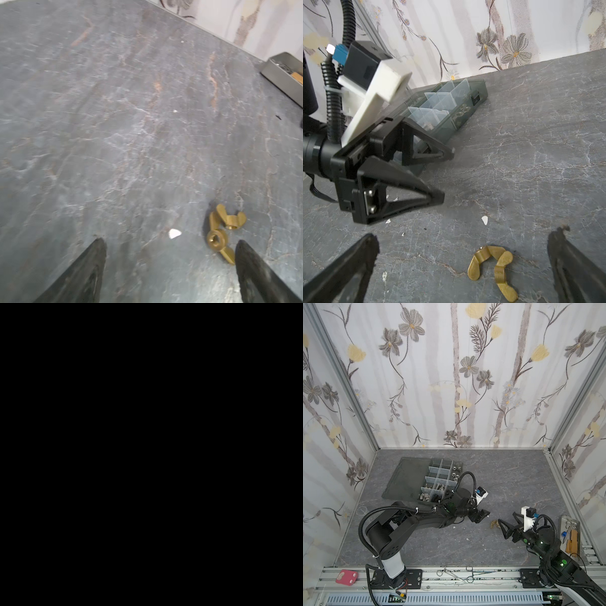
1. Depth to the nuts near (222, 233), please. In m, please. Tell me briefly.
It's 0.16 m away.
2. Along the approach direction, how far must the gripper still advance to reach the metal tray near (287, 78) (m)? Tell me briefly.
0.28 m.
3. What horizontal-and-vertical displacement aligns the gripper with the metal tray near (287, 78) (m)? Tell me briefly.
0.23 m right and 0.06 m up, then it's aligned.
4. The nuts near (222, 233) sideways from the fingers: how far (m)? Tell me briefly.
My estimate is 0.05 m right.
